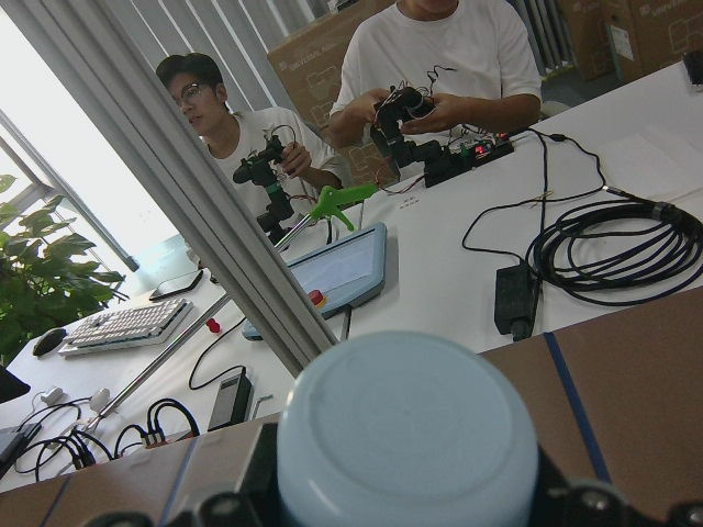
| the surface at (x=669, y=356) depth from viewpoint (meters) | 0.466 |
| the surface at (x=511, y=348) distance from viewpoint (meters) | 0.560 |
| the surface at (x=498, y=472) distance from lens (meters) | 0.103 |
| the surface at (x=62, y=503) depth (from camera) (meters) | 0.731 |
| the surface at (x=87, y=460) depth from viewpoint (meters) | 0.844 |
